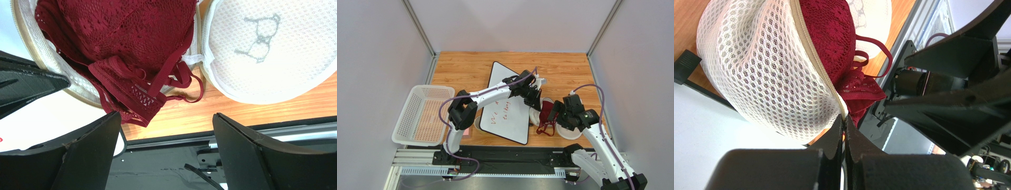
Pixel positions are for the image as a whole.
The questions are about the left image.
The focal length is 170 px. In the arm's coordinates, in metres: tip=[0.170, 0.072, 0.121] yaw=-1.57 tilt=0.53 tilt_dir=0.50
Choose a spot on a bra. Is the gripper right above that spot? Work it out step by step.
Bra: pixel (130, 35)
Spot straight below the gripper: (180, 87)
Offset right in the picture ≈ -0.034 m
Offset up in the picture ≈ 0.063 m
Picture right, in the arm's axes = (cos(yaw), sin(yaw)) = (cos(-1.57), sin(-1.57)) = (0.001, -1.000)
Picture up, in the arm's axes = (-sin(yaw), cos(yaw)) = (1.000, 0.001)
Move = offset right · picture right + offset up · picture up = -0.034 · (0.001, -1.000) + 0.063 · (1.000, 0.001) = (0.063, 0.034) m
Target = tip + move = (0.170, 0.072) + (0.063, 0.034) = (0.233, 0.106) m
Length of the move = √(0.063² + 0.034²) = 0.072 m
Lined up (within 0.02 m)? 0.072 ≥ 0.02, so no
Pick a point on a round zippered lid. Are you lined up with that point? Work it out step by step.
Round zippered lid: pixel (261, 47)
Spot straight below the gripper: (180, 87)
Offset right in the picture ≈ 0.089 m
Offset up in the picture ≈ 0.043 m
Picture right, in the arm's axes = (cos(yaw), sin(yaw)) = (cos(-1.57), sin(-1.57)) = (0.001, -1.000)
Picture up, in the arm's axes = (-sin(yaw), cos(yaw)) = (1.000, 0.001)
Move = offset right · picture right + offset up · picture up = 0.089 · (0.001, -1.000) + 0.043 · (1.000, 0.001) = (0.043, -0.089) m
Target = tip + move = (0.170, 0.072) + (0.043, -0.089) = (0.213, -0.017) m
Length of the move = √(0.043² + (-0.089)²) = 0.099 m
Lined up (within 0.02 m)? 0.099 ≥ 0.02, so no
